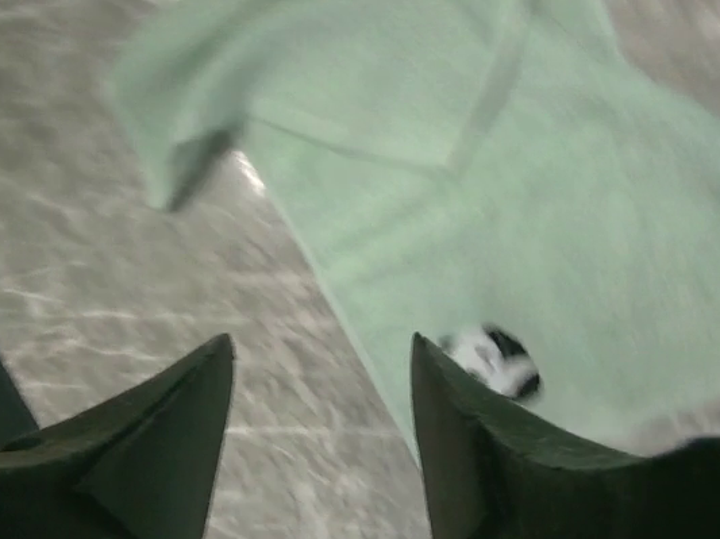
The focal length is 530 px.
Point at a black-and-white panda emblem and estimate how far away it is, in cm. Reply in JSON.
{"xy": [492, 354], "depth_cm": 32.0}
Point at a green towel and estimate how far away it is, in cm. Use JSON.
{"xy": [465, 157], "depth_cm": 29.8}
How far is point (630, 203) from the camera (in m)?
0.287
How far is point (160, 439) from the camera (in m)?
0.091
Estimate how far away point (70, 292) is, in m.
0.367
